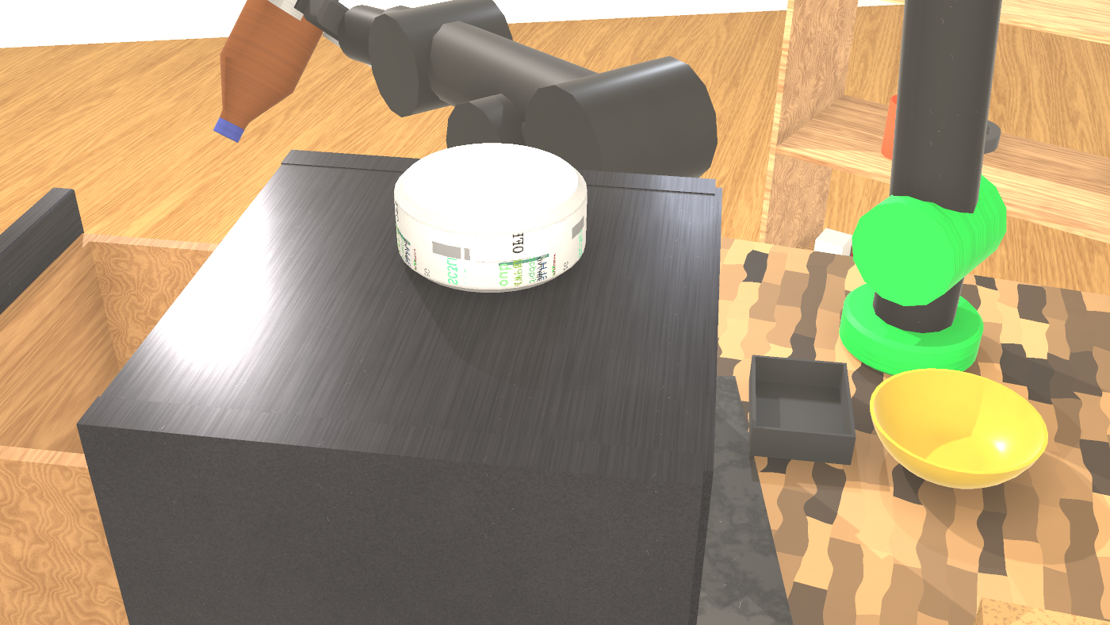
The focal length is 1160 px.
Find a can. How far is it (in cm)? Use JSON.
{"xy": [491, 216], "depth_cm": 48.1}
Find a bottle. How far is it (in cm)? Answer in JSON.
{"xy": [262, 63], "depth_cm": 125.8}
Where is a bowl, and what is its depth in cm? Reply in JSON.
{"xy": [957, 427], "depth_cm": 95.1}
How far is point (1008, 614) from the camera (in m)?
0.700
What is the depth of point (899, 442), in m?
0.934
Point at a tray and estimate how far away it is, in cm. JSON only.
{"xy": [800, 410], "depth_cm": 97.3}
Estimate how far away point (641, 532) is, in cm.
40.8
